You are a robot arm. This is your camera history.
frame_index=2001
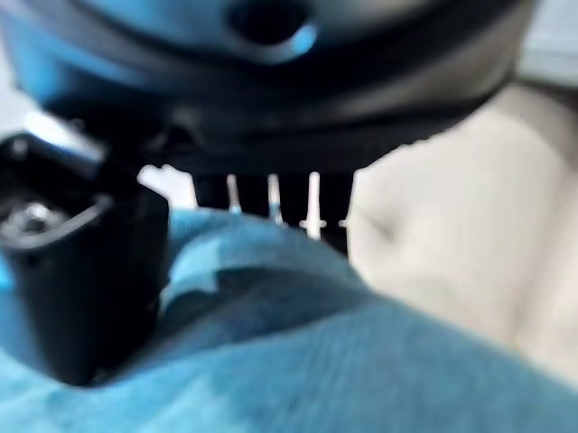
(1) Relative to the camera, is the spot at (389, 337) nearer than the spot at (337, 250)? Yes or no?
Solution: yes
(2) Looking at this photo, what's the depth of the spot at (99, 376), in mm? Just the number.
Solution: 67
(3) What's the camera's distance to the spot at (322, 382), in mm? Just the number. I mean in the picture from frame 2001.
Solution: 64
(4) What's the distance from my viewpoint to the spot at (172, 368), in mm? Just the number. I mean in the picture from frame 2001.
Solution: 70
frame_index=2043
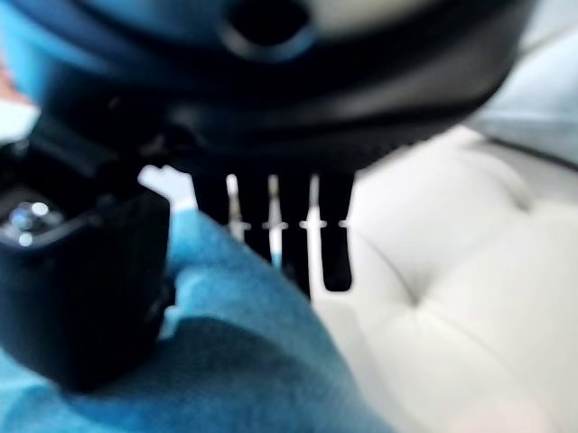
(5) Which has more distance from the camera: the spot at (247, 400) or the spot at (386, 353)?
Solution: spot at (386, 353)
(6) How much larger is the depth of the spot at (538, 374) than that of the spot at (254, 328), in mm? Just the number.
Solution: 112
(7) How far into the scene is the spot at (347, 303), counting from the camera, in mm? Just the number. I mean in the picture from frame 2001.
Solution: 83
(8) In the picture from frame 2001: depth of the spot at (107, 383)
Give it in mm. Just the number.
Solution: 66
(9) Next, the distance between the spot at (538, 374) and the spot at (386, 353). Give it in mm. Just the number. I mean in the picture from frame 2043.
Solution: 100
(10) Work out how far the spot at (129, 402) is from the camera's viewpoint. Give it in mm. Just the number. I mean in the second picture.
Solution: 60
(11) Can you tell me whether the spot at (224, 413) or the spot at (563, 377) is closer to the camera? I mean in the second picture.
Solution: spot at (224, 413)
